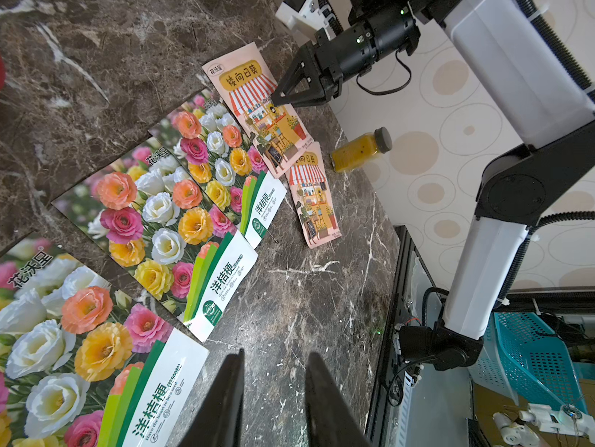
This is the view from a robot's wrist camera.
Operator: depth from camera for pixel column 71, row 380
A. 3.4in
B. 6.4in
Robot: B
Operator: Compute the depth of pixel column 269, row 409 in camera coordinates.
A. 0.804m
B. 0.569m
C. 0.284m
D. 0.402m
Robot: C
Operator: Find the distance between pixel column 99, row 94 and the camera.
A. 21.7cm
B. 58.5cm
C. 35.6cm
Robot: A
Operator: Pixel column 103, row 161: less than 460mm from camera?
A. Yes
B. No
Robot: A
